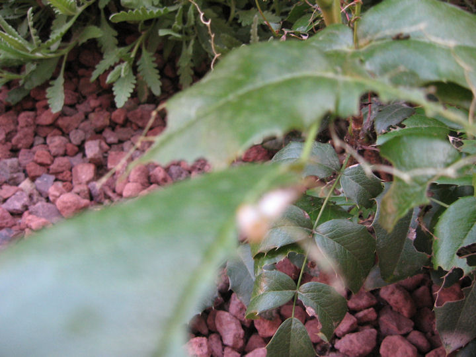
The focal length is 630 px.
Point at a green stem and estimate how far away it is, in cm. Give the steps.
Location: (316, 225)
Edge pixels: (291, 316), (348, 155)
Size in pixels = sqrt((348 - 291)**2 + (316 - 155)**2) = 171 px
Actual size ~ 9.4 cm
Depth = focal length * actual size / size in pixels = 630 * 9.4 / 171 = 34.6 cm
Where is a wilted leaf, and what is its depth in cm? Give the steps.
Location: (397, 247)
Edge pixels: (385, 190), (403, 278)
Size in pixels = sqrt((403 - 385)**2 + (278 - 190)**2) = 90 px
Actual size ~ 4.7 cm
Depth = focal length * actual size / size in pixels = 630 * 4.7 / 90 = 32.9 cm
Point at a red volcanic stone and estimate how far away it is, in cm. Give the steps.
Location: (398, 299)
Edge pixels: (383, 286), (414, 313)
Size in pixels = sqrt((414 - 383)**2 + (313 - 286)**2) = 41 px
Actual size ~ 2.6 cm
Depth = focal length * actual size / size in pixels = 630 * 2.6 / 41 = 40.0 cm
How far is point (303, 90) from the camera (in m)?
0.219
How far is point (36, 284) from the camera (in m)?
0.185
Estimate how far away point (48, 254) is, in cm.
18.7
